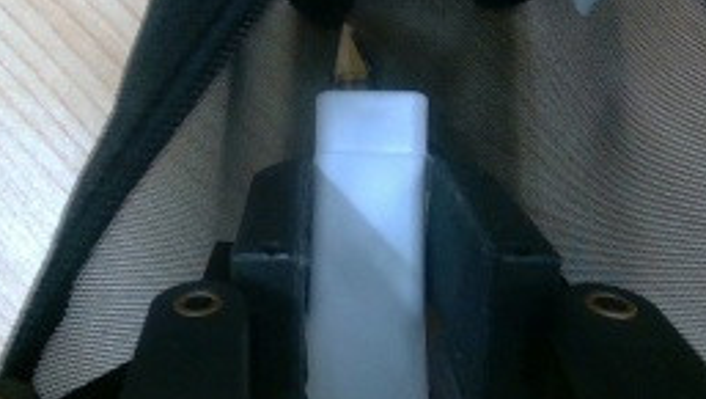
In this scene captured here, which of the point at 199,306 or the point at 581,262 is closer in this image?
the point at 199,306

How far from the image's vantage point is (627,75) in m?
0.14

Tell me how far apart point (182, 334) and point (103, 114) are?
9.2 cm

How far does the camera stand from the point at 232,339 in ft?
0.21

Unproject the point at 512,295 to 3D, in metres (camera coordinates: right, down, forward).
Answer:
(0.019, 0.012, 0.075)

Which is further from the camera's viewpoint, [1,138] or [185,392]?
[1,138]

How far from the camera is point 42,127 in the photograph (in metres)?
0.14

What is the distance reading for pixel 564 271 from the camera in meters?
0.14

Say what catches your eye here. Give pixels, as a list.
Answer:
- white translucent plastic pen (361,268)
- open black mesh pencil pouch (677,196)

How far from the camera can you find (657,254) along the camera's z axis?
136 millimetres

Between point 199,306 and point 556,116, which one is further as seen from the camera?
point 556,116

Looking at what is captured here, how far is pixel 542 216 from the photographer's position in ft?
0.45

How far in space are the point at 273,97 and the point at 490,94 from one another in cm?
5.1

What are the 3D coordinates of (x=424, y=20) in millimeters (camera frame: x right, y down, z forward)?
(17, -43, 143)

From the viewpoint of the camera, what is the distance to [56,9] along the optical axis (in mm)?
143

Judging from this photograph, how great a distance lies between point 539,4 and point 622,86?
0.03 m

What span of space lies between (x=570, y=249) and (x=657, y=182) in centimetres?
2.5

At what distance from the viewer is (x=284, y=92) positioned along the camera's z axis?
0.14 meters
